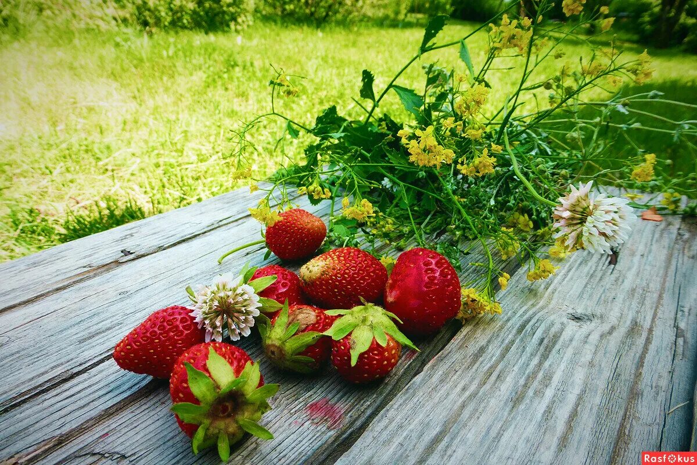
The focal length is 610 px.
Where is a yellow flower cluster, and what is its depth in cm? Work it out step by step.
Location: (426, 149)
Edges: (397, 132), (451, 163)
Apparent size = sqrt((451 - 397)^2 + (163 - 132)^2) = 62 px
Physical size: about 2.7 cm
Depth = focal length * physical size / apparent size = 610 * 2.7 / 62 = 26.6 cm
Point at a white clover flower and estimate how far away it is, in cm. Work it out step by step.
Location: (592, 220)
Edges: (553, 214), (628, 226)
Apparent size = sqrt((628 - 553)^2 + (226 - 214)^2) = 76 px
Physical size: about 3.1 cm
Depth = focal length * physical size / apparent size = 610 * 3.1 / 76 = 24.9 cm
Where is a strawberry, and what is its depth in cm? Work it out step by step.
Location: (290, 235)
Edges: (218, 258), (325, 226)
Apparent size = sqrt((325 - 218)^2 + (258 - 226)^2) = 112 px
Physical size: about 5.5 cm
Depth = focal length * physical size / apparent size = 610 * 5.5 / 112 = 30.0 cm
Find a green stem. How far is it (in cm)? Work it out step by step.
Location: (520, 174)
Edges: (503, 133), (550, 206)
Apparent size = sqrt((550 - 503)^2 + (206 - 133)^2) = 87 px
Physical size: about 3.6 cm
Depth = focal length * physical size / apparent size = 610 * 3.6 / 87 = 25.2 cm
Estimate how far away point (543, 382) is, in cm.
22.8
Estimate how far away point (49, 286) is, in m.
0.289
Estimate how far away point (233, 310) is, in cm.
23.6
